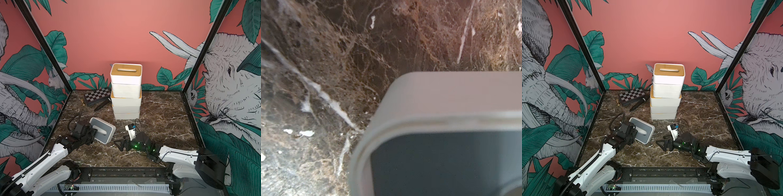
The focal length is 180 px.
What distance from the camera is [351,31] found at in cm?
14.7

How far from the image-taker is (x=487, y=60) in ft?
0.745

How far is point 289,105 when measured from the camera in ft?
0.462

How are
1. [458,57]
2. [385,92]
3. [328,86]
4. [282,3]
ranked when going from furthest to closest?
[458,57] → [385,92] → [328,86] → [282,3]

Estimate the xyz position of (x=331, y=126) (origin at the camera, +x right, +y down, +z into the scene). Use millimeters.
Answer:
(-46, 22, 157)

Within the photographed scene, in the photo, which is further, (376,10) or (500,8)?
(500,8)

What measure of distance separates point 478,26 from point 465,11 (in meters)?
0.029

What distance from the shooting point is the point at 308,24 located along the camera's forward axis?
136 mm

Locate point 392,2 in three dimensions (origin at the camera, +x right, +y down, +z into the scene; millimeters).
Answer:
(2, -75, 155)

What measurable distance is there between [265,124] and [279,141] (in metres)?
0.015

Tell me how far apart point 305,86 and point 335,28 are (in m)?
0.045

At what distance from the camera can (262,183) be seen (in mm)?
145

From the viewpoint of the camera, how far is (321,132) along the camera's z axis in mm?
154

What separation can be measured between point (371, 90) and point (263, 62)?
0.234 ft

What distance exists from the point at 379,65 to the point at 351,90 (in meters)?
0.031

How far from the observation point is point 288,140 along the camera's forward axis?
0.146 metres

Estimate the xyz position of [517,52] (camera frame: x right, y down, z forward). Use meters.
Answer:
(0.202, -0.069, 0.255)

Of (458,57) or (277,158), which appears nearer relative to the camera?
(277,158)

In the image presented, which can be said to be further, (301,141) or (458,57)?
(458,57)

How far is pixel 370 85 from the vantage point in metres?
0.163

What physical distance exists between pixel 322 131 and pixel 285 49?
2.38 inches

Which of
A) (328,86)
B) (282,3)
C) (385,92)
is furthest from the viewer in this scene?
(385,92)

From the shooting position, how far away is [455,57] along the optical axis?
7.85 inches
